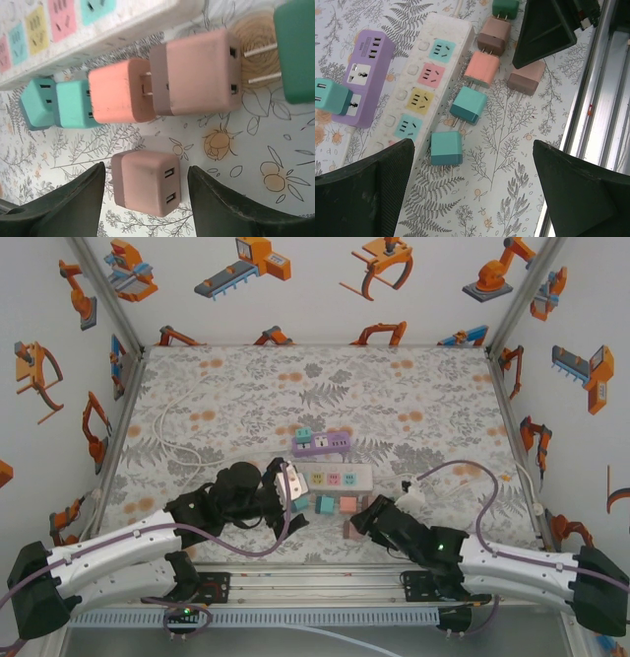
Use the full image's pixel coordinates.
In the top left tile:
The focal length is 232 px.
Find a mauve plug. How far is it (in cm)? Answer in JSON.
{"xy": [148, 182], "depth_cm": 15.1}
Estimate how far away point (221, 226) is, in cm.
8.1
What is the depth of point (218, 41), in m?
0.109
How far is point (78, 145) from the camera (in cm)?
24.4
